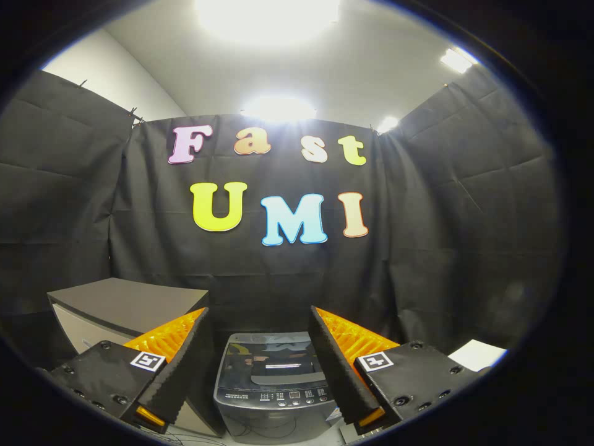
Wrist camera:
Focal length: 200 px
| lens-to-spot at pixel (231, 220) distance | 41.8 inches |
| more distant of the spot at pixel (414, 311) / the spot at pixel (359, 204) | the spot at pixel (359, 204) |
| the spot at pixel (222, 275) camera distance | 39.1 inches |
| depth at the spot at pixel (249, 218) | 42.5 inches |
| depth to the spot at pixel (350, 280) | 42.7 inches |
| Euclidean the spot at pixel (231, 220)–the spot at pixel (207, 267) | 12.7 inches |
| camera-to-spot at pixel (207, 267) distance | 38.7 inches |
